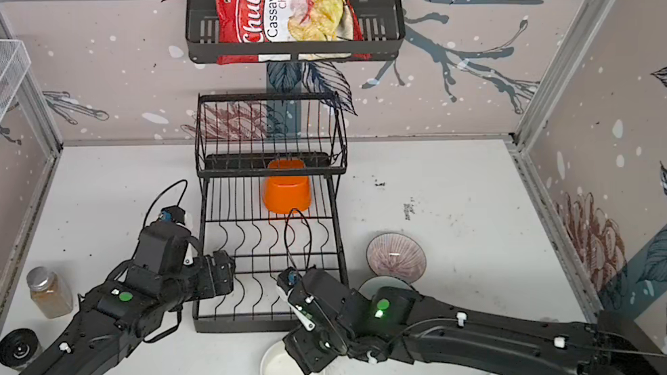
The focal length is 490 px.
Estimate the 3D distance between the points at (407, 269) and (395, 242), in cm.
5.8
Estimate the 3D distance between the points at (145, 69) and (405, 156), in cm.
65.9
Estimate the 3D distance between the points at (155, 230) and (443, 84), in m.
0.826
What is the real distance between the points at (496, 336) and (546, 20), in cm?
79.6
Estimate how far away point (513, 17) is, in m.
1.027
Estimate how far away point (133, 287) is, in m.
0.634
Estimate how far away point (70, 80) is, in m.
1.141
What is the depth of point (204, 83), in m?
1.147
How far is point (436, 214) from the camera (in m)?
1.086
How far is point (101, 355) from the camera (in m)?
0.527
